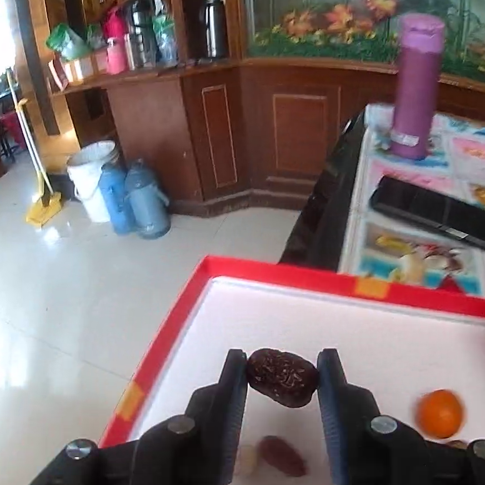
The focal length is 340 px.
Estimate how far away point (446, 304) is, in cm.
24.1
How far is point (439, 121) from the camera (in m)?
0.55
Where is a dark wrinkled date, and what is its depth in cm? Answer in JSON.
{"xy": [280, 375], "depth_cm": 11.6}
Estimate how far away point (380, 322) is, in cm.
25.2
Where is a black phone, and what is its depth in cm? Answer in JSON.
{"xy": [429, 210], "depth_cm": 35.7}
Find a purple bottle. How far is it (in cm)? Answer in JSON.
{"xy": [423, 32], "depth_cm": 33.5}
